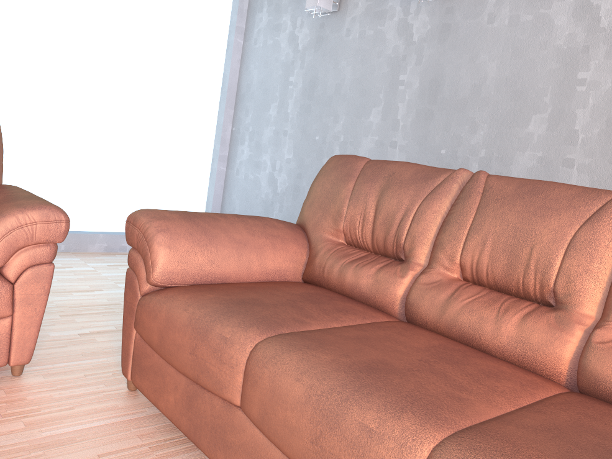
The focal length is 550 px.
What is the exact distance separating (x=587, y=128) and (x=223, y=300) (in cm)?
184

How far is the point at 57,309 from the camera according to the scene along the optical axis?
271 centimetres

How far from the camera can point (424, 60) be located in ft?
10.4

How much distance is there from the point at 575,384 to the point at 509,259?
15.1 inches

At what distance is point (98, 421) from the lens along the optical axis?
1.74 meters

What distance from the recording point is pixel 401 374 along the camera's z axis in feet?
4.17

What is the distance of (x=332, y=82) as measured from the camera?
3723 millimetres

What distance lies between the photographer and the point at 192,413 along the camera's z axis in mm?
1598

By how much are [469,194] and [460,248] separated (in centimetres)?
20

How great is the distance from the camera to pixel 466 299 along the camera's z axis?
164 centimetres

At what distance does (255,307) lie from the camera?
1.64 meters

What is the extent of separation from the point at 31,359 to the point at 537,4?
275 cm

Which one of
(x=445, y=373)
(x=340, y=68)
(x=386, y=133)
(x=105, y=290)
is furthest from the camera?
(x=340, y=68)

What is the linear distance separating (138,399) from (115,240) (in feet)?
8.02

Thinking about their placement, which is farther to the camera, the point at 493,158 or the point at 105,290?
the point at 105,290

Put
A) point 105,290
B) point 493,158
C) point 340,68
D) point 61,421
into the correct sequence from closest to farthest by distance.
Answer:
point 61,421 → point 493,158 → point 105,290 → point 340,68

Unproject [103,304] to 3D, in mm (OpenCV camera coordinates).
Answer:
(-1066, 396, 2896)

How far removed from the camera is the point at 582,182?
249 cm

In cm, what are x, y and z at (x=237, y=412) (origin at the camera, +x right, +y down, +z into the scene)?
(-18, 48, 144)

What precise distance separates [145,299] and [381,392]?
38.2 inches

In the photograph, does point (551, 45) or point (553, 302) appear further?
point (551, 45)

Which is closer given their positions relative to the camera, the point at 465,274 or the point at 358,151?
the point at 465,274

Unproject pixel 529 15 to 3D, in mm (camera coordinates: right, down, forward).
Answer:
(1091, -1048, 2701)
